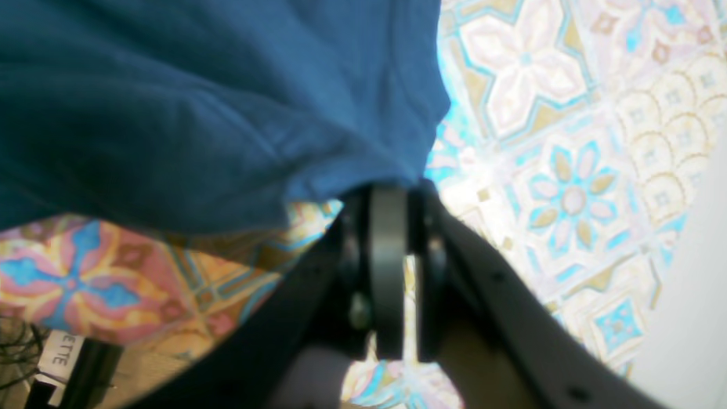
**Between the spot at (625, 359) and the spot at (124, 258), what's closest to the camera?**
spot at (124, 258)

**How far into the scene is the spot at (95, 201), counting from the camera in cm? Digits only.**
19.1

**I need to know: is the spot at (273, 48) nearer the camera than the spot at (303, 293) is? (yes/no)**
No

